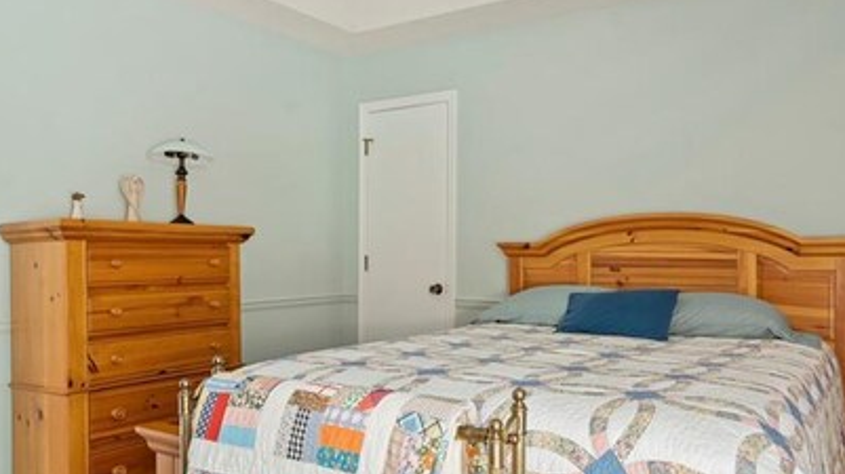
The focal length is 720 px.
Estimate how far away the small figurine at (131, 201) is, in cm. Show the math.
Edges: (131, 174), (131, 221)
Real size: about 21.9 cm
Size in the image = 221 - 174 = 47 px
Distance = focal length * real size / size in the image = 720 * 21.9 / 47 = 335.5 cm
